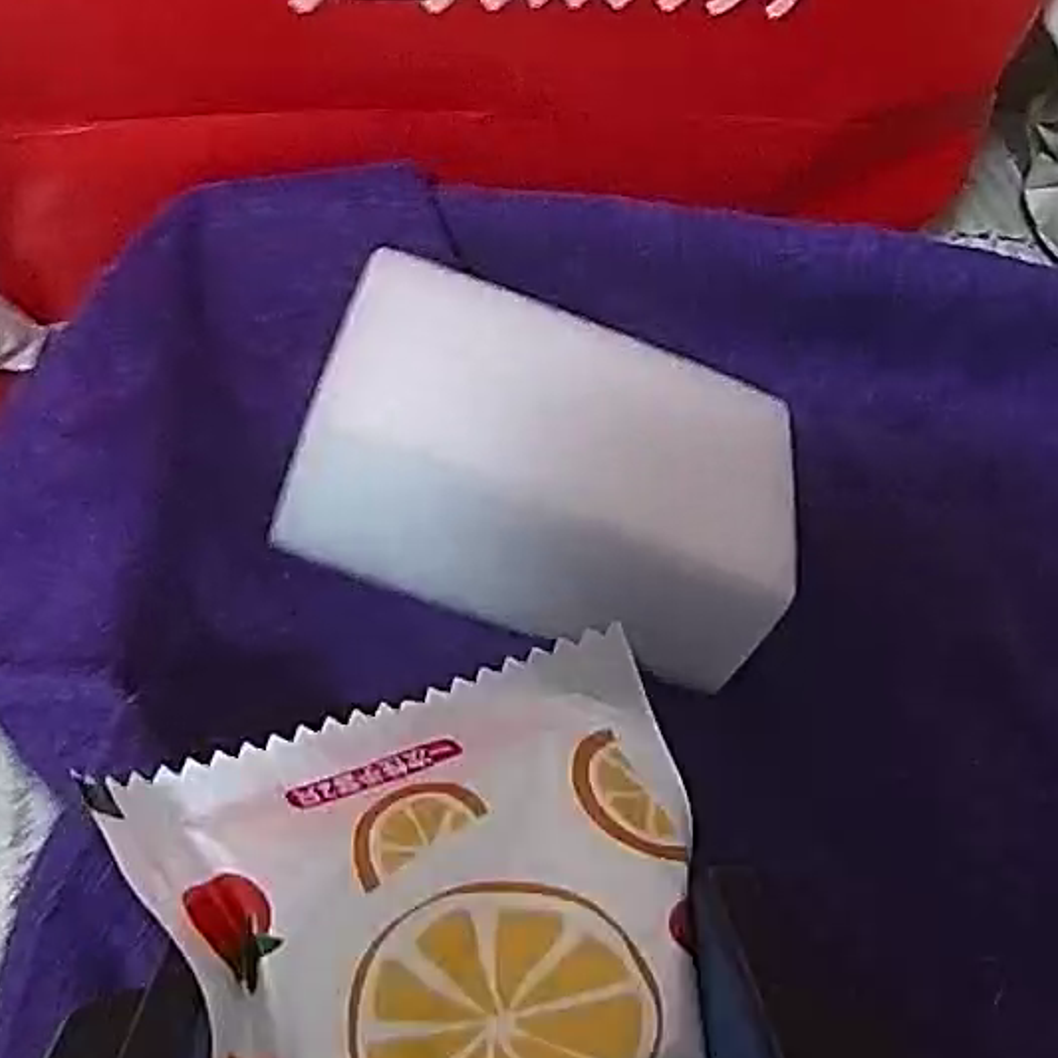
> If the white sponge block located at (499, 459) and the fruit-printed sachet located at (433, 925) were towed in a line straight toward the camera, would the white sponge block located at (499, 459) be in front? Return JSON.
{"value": "no"}
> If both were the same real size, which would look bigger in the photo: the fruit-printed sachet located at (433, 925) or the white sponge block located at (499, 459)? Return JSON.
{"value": "the fruit-printed sachet"}
